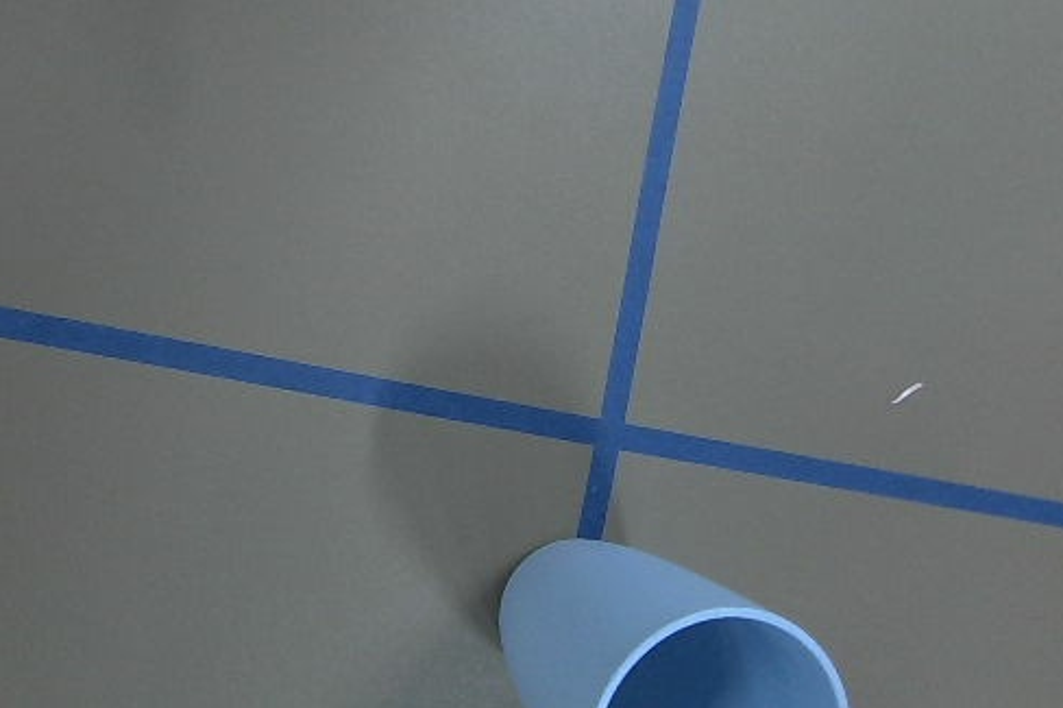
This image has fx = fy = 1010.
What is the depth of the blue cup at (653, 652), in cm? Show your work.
True size ≈ 9.7 cm
Edge pixels: (506, 652), (824, 652)
Size in the image = 824 − 506 = 318 px
Depth = focal length × true size / size in the image = 1010 × 9.7 / 318 = 30.8 cm
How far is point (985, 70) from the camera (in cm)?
39.9
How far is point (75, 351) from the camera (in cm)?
33.4
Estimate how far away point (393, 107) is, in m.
0.353
